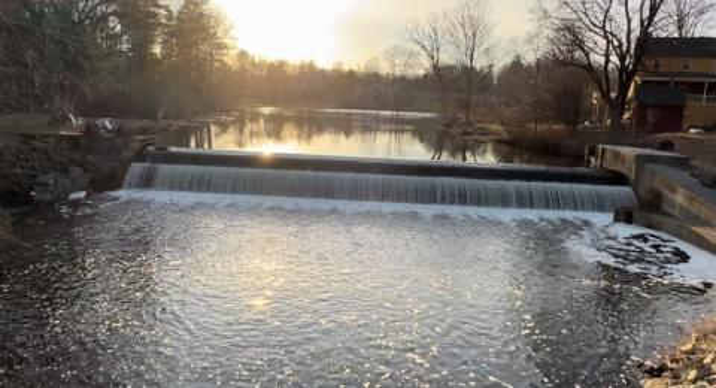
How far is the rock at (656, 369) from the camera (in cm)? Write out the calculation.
Opposite edges: (641, 370), (667, 369)
Actual size ≈ 31.3 cm
Size in the image = √((667 − 641)² + (370 − 369)²) = 26 px
Focal length ≈ 620 px
Distance from the camera = focal length × actual size / size in the image = 620 × 31.3 / 26 = 746.4 cm
